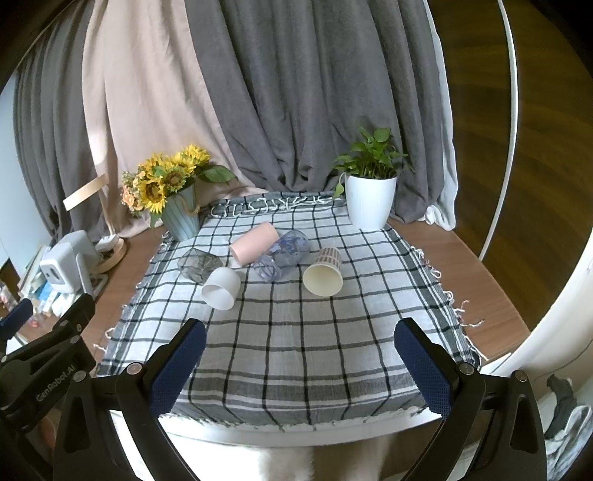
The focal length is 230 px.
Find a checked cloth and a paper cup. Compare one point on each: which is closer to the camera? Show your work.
Checked cloth: at (291, 356), depth ~ 33.6 cm
Paper cup: at (322, 278), depth ~ 42.5 cm
Compare the depths: 33.6 < 42.5
Closer to the camera: checked cloth
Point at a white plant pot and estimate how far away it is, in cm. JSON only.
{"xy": [369, 197], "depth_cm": 54.0}
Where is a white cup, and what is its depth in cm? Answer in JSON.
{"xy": [221, 288], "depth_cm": 41.7}
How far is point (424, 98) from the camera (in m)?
0.421
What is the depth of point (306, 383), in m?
0.297
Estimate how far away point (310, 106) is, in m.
0.517
